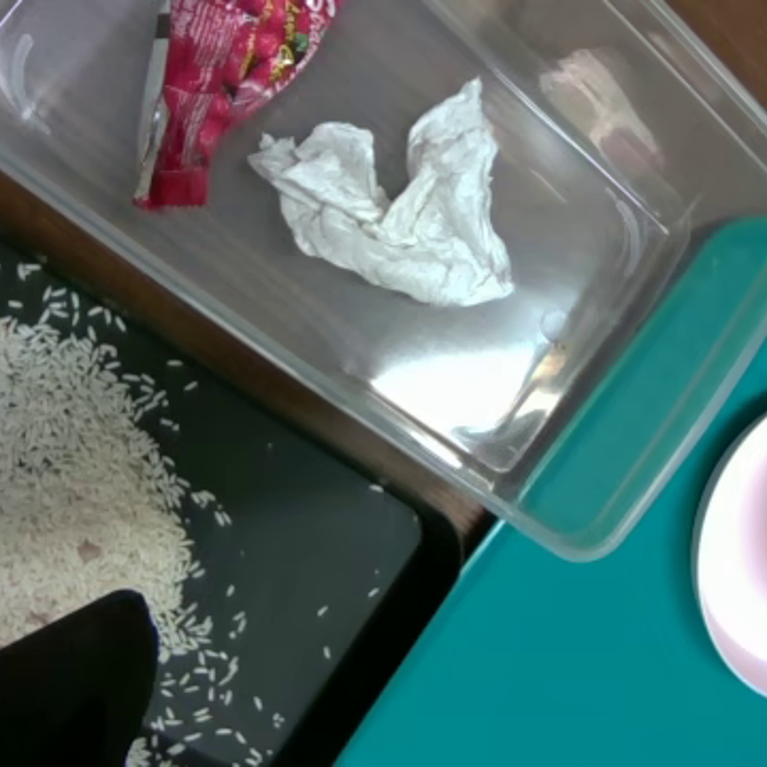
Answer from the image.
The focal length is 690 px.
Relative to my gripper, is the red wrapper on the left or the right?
left
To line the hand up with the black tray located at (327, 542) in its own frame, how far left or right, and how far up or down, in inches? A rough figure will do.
3 to the left / 5 down
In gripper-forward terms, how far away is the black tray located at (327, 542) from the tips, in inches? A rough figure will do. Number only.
8
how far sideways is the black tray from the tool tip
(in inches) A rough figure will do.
3 to the left
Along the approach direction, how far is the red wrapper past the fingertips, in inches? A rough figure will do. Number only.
9
